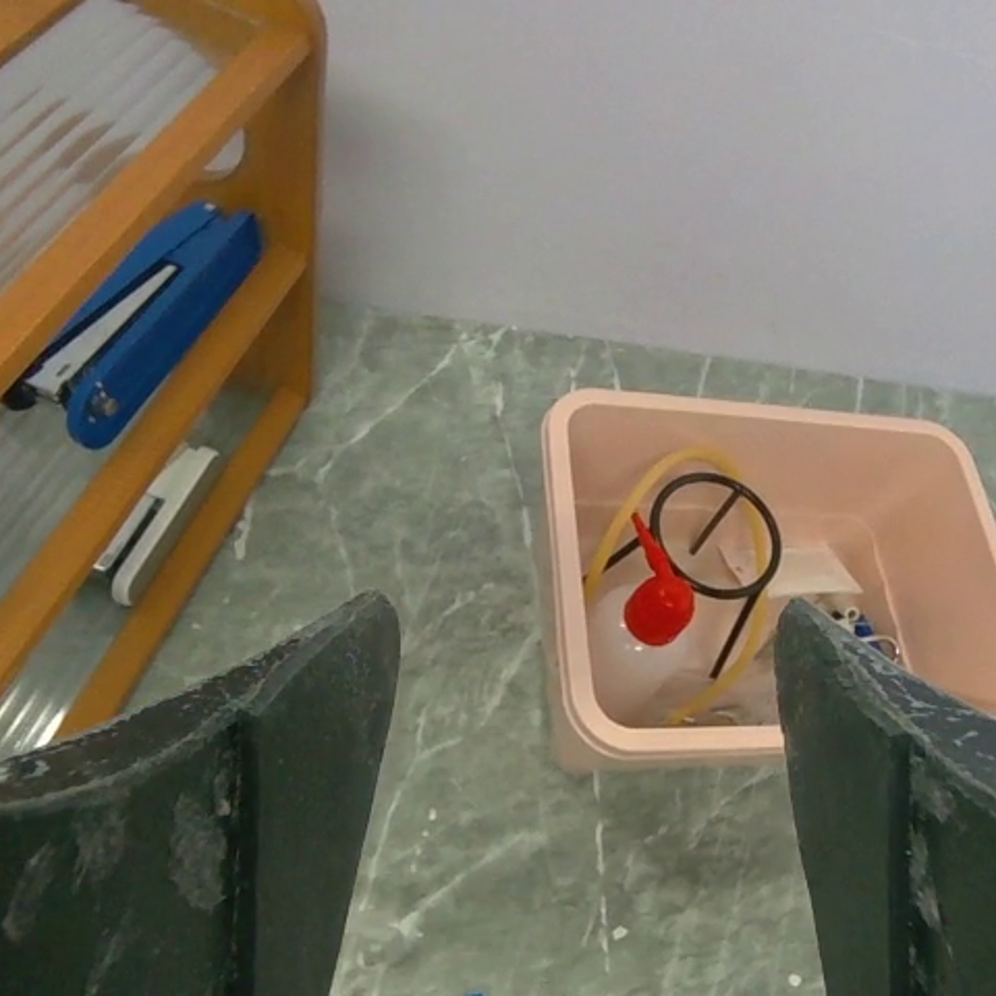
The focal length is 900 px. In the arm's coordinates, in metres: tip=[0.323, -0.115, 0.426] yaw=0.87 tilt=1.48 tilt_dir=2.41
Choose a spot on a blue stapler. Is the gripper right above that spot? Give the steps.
Blue stapler: pixel (144, 316)
Going straight down, the gripper lands at: (374, 941)
Gap right in the picture ≈ -0.158 m
Gap up in the picture ≈ 0.234 m
Picture right, in the arm's axes = (cos(yaw), sin(yaw)) = (cos(0.87), sin(0.87)) = (0.645, 0.764)
Picture up, in the arm's axes = (-sin(yaw), cos(yaw)) = (-0.764, 0.645)
Move = gap right × picture right + gap up × picture up = -0.158 × (0.645, 0.764) + 0.234 × (-0.764, 0.645) = (-0.281, 0.030) m
Goal = tip + move = (0.323, -0.115) + (-0.281, 0.030) = (0.042, -0.085) m
Length of the move = √((-0.281)² + 0.030²) = 0.283 m
Lined up (within 0.02 m)? 0.283 ≥ 0.02, so no
